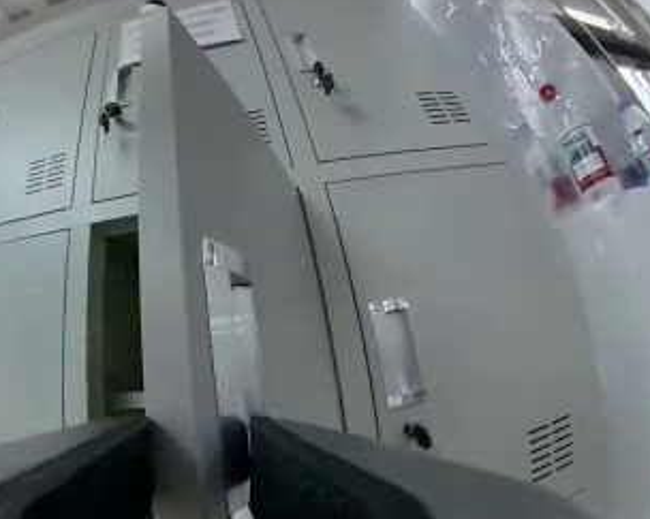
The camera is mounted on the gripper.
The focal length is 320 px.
Tell me whether the point at 127,306 is closer to the camera than the point at 20,50. Yes or no?
Yes
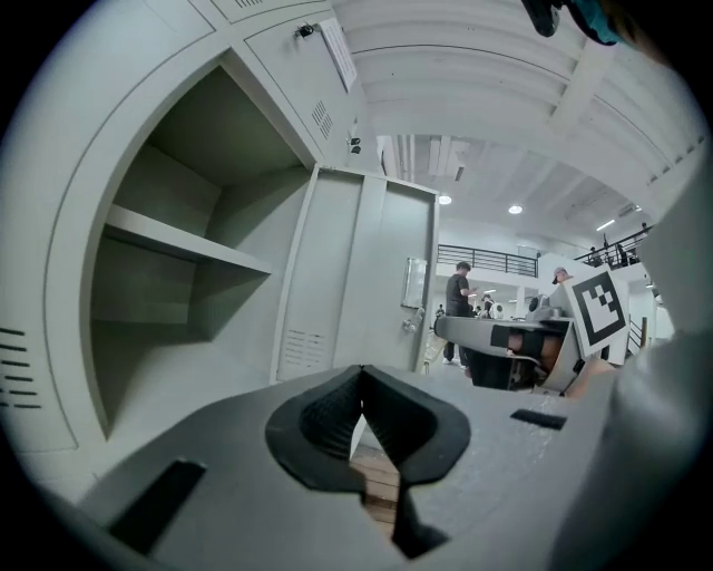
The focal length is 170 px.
Tell me whether the point at 392,152 is closer to the camera than the point at 222,307. Yes or no?
No
